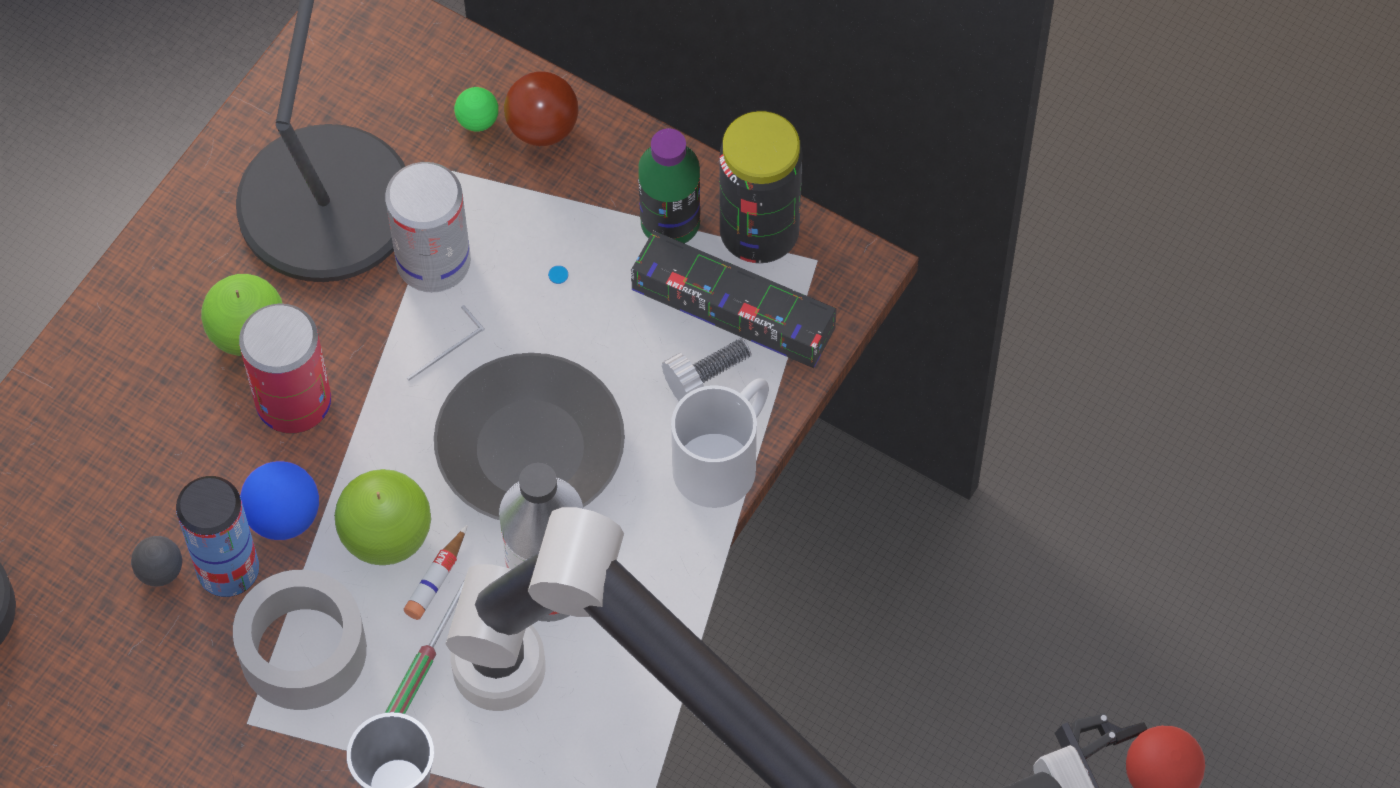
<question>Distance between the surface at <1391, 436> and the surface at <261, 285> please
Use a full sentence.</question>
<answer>The Euclidean distance from the surface at <1391, 436> to the surface at <261, 285> measures 1.48m.</answer>
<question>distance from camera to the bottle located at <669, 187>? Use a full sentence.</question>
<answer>The distance from the camera to the bottle located at <669, 187> comes out to 3.00m.</answer>
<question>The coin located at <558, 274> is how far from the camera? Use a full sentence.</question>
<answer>Along the camera's viewing axis, the coin located at <558, 274> is 3.07m out.</answer>
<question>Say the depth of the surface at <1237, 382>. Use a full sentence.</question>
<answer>The distance between the lens and the surface at <1237, 382> is 3.94m.</answer>
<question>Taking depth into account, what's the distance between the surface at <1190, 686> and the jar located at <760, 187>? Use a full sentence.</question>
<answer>The direct distance between the surface at <1190, 686> and the jar located at <760, 187> works out to 1.07m.</answer>
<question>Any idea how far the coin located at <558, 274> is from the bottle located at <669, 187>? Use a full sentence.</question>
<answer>The bottle located at <669, 187> lies at a distance from the coin located at <558, 274> of about 0.14m.</answer>
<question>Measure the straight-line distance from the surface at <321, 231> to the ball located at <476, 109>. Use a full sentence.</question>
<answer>The actual distance between the surface at <321, 231> and the ball located at <476, 109> is close to 0.18m.</answer>
